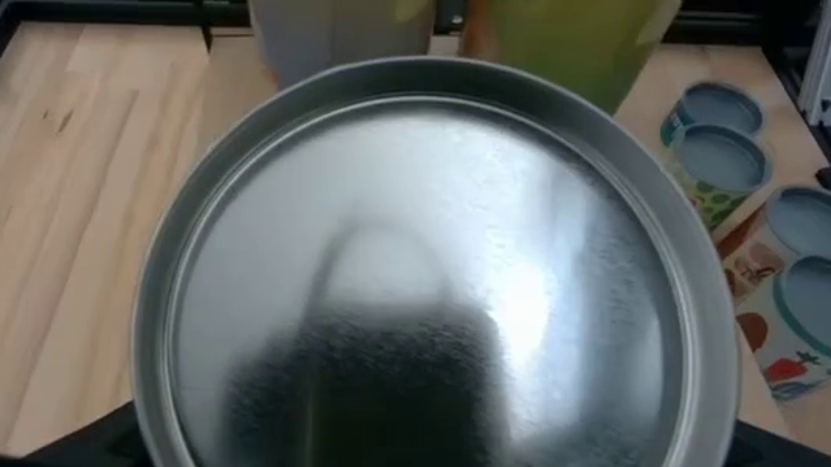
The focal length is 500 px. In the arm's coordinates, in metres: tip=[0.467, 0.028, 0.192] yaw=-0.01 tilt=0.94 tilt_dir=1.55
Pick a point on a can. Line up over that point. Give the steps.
Can: pixel (799, 317)
Going straight down, the gripper lands at: (411, 371)
Error right in the image ~ 0.211 m
Error up in the image ~ 0.081 m
Image right, in the arm's axes = (cos(yaw), sin(yaw)) = (cos(-0.01), sin(-0.01)) = (1.000, -0.010)
Image up, in the arm's axes = (-sin(yaw), cos(yaw)) = (0.010, 1.000)
Move = error right * image right + error up * image up = 0.211 * (1.000, -0.010) + 0.081 * (0.010, 1.000) = (0.212, 0.079) m
Goal = tip + move = (0.467, 0.028) + (0.212, 0.079) = (0.679, 0.107) m
Length of the move = sqrt(0.212**2 + 0.079**2) = 0.226 m
Lined up to begin with (within 0.02 m)? 0.226 >= 0.02, so no
